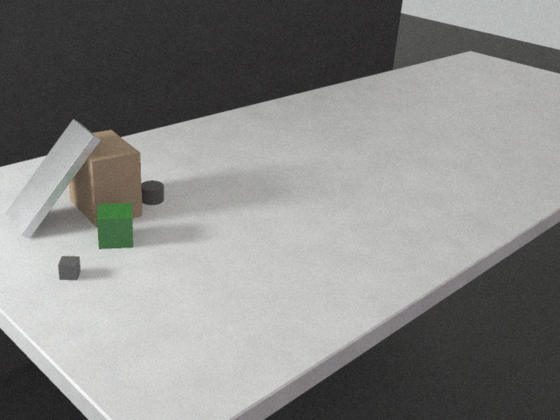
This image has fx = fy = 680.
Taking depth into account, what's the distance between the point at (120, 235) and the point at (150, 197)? 5.0 inches
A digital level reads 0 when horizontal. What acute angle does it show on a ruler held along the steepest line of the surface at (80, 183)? 90 degrees
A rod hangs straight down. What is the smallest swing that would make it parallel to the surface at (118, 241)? 0 degrees
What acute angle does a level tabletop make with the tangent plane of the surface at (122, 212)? 0 degrees
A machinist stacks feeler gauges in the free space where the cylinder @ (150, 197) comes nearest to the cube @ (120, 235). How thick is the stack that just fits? 3.1 inches
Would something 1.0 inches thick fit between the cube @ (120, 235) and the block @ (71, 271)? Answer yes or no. yes
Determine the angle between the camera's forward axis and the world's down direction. 63 degrees
